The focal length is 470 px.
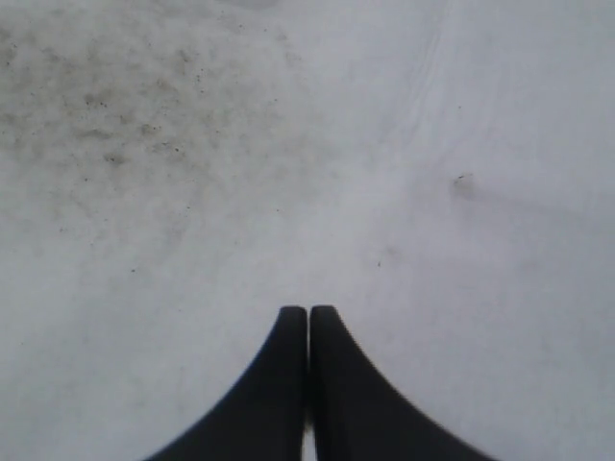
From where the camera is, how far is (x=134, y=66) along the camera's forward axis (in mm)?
325

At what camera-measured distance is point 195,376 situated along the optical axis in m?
0.230

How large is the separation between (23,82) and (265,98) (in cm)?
16.1

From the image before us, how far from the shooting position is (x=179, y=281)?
0.829ft

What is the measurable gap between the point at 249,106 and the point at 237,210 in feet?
0.257

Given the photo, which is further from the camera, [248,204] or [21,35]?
[21,35]

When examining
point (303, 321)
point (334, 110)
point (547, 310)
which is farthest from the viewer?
point (334, 110)

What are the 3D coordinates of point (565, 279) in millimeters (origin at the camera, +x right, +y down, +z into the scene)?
(139, 39, 258)

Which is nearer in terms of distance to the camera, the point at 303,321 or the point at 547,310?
the point at 303,321

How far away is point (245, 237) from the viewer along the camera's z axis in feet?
0.872

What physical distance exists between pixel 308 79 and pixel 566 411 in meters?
0.242

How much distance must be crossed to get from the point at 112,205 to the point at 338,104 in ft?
0.506

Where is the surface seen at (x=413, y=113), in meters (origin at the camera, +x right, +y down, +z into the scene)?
(0.069, -0.062, 0.311)

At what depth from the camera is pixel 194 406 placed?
0.734 ft

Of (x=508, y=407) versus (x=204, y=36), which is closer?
(x=508, y=407)

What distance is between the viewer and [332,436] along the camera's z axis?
0.219 ft

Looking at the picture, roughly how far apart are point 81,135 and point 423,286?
0.739ft

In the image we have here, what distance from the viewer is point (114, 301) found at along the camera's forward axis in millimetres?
247

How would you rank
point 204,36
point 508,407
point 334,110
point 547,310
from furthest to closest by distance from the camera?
point 204,36 > point 334,110 > point 547,310 > point 508,407

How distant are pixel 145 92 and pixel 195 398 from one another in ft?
0.646

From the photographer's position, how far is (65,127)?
0.982 feet

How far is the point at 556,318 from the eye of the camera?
24.7cm

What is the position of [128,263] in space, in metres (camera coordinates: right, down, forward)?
(-0.098, 0.030, 0.257)
